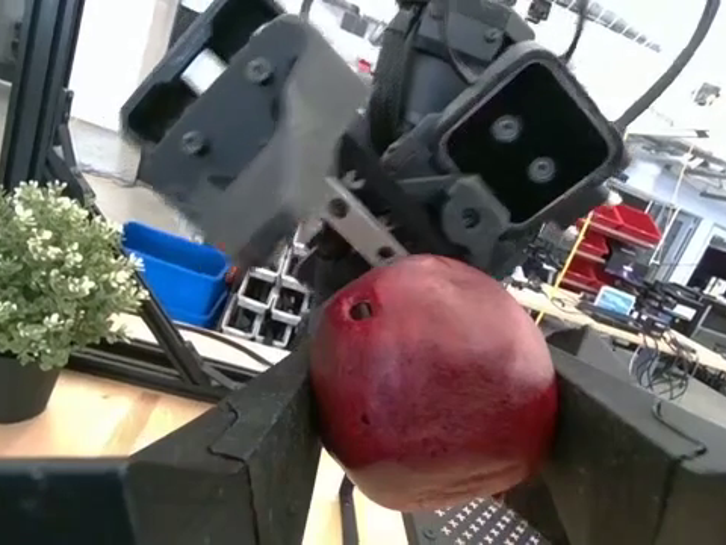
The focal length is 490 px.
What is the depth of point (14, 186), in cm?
47.8
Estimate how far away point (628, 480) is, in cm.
6.6
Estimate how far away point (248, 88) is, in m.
0.121
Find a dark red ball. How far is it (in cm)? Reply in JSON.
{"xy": [433, 377], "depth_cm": 7.8}
